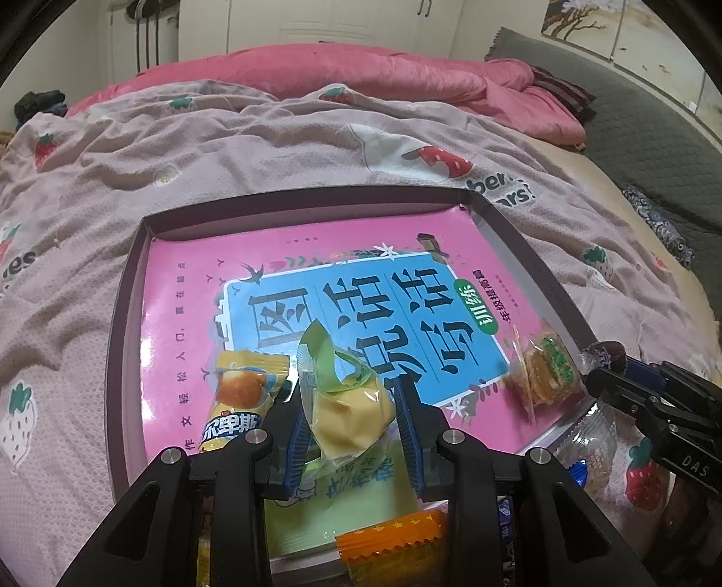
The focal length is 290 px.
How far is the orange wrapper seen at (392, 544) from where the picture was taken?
5.3 cm.
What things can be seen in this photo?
There are wrapped snacks, a dark-rimmed tray, a pink and blue printed cover, a strawberry-patterned blanket, a bright pink cover, a grey headboard and a black gripper.
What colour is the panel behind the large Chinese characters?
Bright blue
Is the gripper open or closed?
The gripper is partly open, with its two dark fingers apart on either side of a wrapped snack.
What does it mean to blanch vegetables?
Boil briefly, then cool in ice water
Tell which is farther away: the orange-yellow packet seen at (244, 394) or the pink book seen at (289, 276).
The pink book.
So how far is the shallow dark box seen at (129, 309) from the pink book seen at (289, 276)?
10.9 cm.
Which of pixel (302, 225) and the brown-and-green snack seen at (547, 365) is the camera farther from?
Pixel (302, 225).
